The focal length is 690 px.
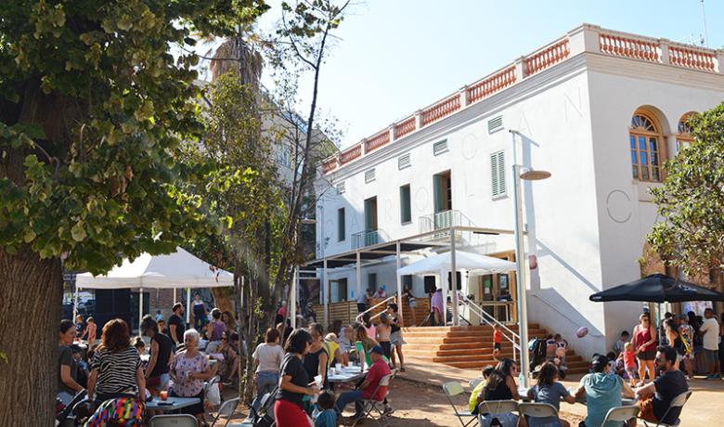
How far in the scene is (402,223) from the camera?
2525 centimetres

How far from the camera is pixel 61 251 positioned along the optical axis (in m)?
4.87

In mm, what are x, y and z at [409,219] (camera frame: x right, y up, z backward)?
(1733, -219, -25078)

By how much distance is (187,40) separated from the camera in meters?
6.47

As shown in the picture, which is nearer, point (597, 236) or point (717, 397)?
point (717, 397)

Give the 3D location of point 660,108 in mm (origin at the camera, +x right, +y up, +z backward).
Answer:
(8203, 2896, -19016)

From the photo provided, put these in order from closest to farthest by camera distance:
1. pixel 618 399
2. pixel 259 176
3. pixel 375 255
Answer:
1. pixel 618 399
2. pixel 259 176
3. pixel 375 255

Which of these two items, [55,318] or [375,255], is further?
[375,255]

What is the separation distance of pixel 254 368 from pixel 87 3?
265 inches

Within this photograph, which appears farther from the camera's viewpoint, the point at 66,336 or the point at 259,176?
the point at 259,176

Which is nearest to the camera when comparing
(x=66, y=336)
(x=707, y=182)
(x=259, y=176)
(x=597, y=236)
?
(x=66, y=336)

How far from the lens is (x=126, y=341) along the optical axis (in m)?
6.60

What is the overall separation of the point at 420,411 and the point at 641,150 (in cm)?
1124

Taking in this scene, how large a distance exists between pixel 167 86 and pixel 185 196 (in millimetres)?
1398

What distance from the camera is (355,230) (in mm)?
28406

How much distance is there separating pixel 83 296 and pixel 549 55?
63.6 feet

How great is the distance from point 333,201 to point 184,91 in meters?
24.4

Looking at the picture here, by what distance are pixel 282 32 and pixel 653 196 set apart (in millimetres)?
12230

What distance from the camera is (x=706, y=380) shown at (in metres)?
14.6

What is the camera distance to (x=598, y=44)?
727 inches

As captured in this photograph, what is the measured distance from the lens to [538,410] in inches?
269

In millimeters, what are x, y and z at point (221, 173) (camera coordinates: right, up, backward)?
(-1882, 540, -9258)

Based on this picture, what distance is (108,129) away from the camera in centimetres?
491
